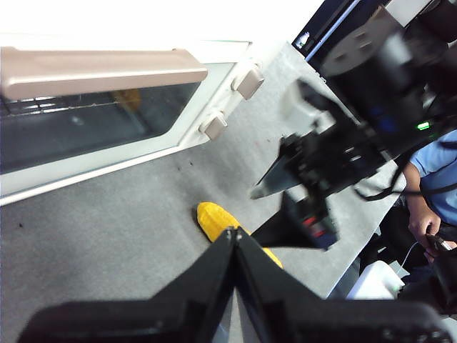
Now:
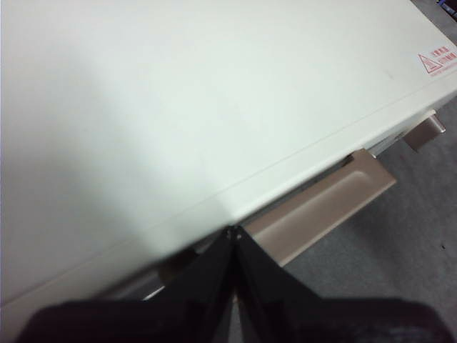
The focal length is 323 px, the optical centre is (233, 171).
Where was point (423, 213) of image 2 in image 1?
hidden
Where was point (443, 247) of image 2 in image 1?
hidden
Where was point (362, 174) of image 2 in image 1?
[182, 58]
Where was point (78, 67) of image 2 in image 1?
out of view
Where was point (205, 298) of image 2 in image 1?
on the gripper
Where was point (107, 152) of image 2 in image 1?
out of view
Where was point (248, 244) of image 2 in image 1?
on the gripper
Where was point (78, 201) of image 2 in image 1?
out of view
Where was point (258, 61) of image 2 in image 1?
out of view
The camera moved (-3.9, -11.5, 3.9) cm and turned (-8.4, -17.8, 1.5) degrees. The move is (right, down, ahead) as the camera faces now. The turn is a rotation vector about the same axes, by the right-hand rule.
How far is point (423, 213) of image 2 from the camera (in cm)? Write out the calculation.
In image 1: hidden, so can't triangulate
Depth by eye ≈ 44.2 cm
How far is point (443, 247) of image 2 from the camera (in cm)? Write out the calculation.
In image 1: hidden, so can't triangulate
Depth by eye ≈ 42.6 cm
